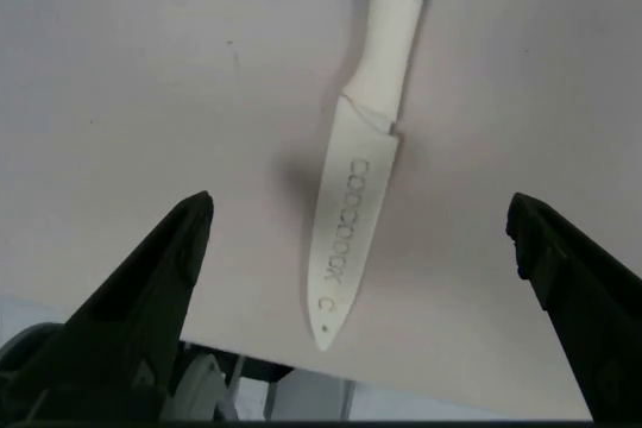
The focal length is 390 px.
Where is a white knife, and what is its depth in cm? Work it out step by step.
Position in the image: (363, 140)
Edge pixels: (325, 165), (388, 178)
Apparent size = √((388 − 325)² + (178 − 165)²) = 64 px
Actual size ≈ 2.5 cm
Distance from the camera = focal length × actual size / apparent size = 390 × 2.5 / 64 = 15.2 cm
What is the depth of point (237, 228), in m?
0.163
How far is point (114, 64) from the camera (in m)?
0.144
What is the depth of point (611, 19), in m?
0.133
